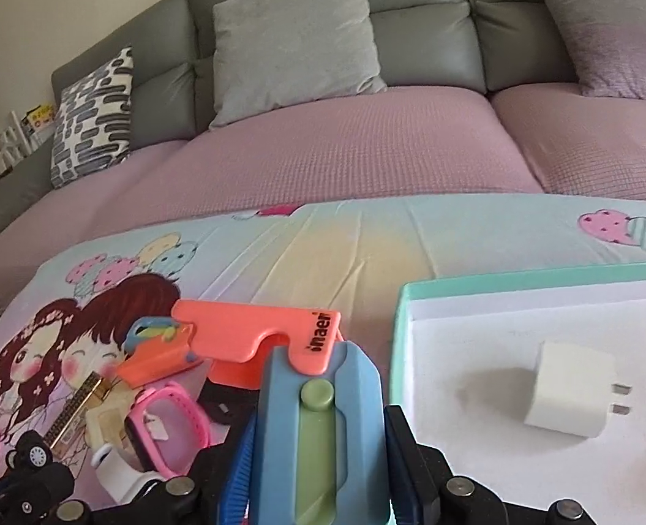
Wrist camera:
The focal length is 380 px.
| point (349,470) distance from lens | 8.7 cm |
| depth separation point (369,190) to point (141,62) | 55.6 cm |
| further back: point (131,438) or point (393,256) | point (393,256) |
| point (553,438) depth | 14.8 cm |
| Distance (point (349,470), point (369,190)) | 36.5 cm |
| measured distance point (553,438) to point (131,438) | 22.5 cm |
